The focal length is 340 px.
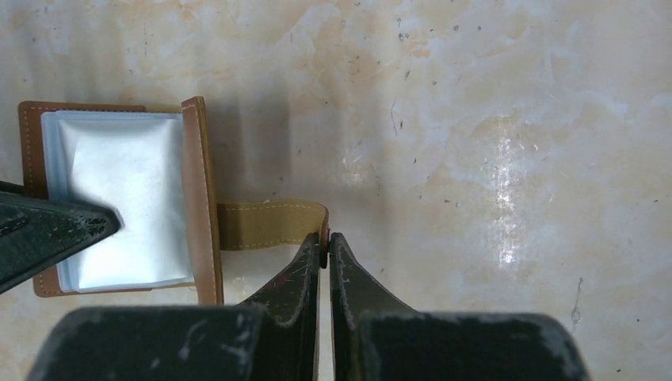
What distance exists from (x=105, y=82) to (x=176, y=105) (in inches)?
1.96

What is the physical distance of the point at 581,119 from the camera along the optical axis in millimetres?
150

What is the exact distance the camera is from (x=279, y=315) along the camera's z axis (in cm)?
6.8

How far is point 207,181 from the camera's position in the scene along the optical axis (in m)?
0.163

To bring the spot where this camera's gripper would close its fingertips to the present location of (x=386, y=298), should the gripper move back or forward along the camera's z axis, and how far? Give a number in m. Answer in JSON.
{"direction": "back", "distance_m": 0.068}

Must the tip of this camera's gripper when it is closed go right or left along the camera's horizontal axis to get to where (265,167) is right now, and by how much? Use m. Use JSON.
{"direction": "left", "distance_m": 0.034}

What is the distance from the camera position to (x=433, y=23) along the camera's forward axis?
0.519 ft

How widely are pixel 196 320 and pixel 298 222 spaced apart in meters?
0.147

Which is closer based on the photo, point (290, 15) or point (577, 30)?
point (577, 30)

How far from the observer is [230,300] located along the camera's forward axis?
0.202 m

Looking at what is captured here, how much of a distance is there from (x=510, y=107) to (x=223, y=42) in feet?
0.485

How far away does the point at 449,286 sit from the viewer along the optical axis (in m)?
0.173

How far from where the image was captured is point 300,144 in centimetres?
18.0

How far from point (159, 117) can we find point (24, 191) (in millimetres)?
80

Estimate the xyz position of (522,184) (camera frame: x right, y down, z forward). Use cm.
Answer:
(8.7, -0.4, 15.9)

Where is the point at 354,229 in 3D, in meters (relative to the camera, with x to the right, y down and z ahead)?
(0.010, 0.019, 0.179)

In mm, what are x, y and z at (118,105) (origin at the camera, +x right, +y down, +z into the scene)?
(-126, -51, 196)

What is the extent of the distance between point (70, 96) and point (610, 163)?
294 millimetres

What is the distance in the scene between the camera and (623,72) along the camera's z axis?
145 mm

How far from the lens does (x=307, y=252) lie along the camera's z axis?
11.7 cm

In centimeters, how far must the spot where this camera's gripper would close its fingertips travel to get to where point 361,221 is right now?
3.4

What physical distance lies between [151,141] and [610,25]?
22.0cm

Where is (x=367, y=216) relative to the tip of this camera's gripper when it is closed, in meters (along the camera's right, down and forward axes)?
(0.020, -0.008, 0.028)
